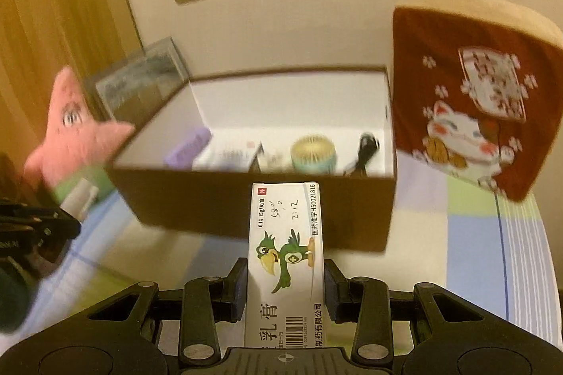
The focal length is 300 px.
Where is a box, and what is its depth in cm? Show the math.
Pixel: (254, 210)
Opposite edges: (248, 263), (323, 265)
Size in the image = √((323 - 248)² + (265 - 263)²) = 75 px
Actual size ≈ 3.5 cm
Depth = focal length · actual size / size in the image = 300 · 3.5 / 75 = 14.0 cm
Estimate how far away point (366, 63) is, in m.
0.522
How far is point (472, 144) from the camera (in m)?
0.332
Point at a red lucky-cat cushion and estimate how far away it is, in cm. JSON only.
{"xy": [473, 95], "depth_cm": 29.4}
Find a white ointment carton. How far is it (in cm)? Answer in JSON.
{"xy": [286, 258], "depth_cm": 13.6}
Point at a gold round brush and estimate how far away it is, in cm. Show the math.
Pixel: (313, 154)
Opposite edges: (290, 154), (336, 154)
Size in the image = 336 - 290 = 46 px
Actual size ≈ 6.3 cm
Depth = focal length · actual size / size in the image = 300 · 6.3 / 46 = 41.1 cm
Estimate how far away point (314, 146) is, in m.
0.418
